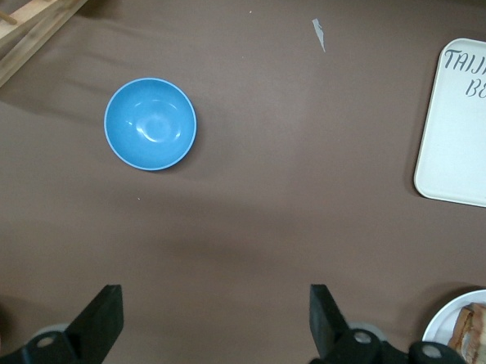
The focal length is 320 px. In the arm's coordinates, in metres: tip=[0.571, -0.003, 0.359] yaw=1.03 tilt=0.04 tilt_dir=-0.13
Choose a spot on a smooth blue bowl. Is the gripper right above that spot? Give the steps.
Smooth blue bowl: at (150, 119)
Spot straight below the gripper: (227, 181)
Error right in the image ≈ -0.119 m
Error up in the image ≈ 0.105 m
Image right, in the arm's axes = (cos(yaw), sin(yaw)) = (cos(1.03), sin(1.03)) = (0.515, 0.857)
Image up, in the arm's axes = (-sin(yaw), cos(yaw)) = (-0.857, 0.515)
Move = error right · image right + error up · image up = -0.119 · (0.515, 0.857) + 0.105 · (-0.857, 0.515) = (-0.151, -0.048) m
Target = tip + move = (0.571, -0.003) + (-0.151, -0.048) = (0.420, -0.051) m
Length of the move = √((-0.151)² + (-0.048)²) = 0.158 m
Lined up (within 0.02 m)? 0.158 ≥ 0.02, so no
